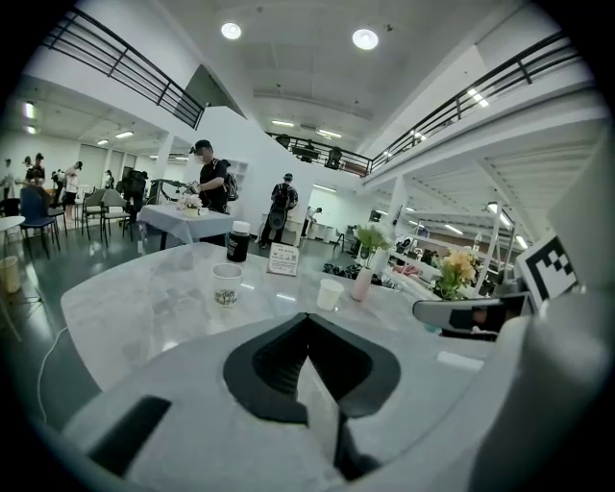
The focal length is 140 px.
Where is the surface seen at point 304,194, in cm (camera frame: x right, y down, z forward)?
(-7.8, -124.8, 371.1)

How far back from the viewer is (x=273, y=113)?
202.73 inches

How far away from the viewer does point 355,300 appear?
50.4cm

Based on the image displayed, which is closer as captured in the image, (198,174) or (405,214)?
(405,214)

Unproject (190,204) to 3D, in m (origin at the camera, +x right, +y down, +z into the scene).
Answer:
(-0.930, -0.303, 0.963)

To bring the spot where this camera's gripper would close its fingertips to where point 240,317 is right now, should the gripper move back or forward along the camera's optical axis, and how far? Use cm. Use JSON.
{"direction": "forward", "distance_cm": 17.9}

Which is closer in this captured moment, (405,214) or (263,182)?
(405,214)

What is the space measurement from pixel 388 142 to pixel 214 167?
237.92 inches

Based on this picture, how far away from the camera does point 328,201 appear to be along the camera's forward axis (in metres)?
5.410

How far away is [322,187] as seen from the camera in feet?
17.628

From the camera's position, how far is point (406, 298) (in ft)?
2.031

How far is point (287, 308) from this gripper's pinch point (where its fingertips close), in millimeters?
294

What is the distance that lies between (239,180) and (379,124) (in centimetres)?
551.9

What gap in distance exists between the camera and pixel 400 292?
674 mm

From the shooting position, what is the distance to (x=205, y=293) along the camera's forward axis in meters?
0.319

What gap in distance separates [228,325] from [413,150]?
352.7 centimetres

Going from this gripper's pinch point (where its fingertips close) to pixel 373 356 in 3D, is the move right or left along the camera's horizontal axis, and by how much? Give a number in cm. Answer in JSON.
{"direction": "right", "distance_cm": 2.2}

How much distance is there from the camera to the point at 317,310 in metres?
0.392

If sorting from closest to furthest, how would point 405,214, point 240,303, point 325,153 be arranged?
point 240,303 < point 405,214 < point 325,153

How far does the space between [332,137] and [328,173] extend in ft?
7.149

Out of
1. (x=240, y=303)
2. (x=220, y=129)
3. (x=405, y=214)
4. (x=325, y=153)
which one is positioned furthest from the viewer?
(x=325, y=153)

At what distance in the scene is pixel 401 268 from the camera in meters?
3.150

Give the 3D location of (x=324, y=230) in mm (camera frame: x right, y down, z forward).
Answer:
(669, -463, 5608)

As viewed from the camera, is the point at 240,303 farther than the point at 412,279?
No

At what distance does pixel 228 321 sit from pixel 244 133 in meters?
4.507

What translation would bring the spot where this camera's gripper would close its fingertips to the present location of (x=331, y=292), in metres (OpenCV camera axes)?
(0.059, 0.090, 0.284)

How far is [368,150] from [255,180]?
487.5cm
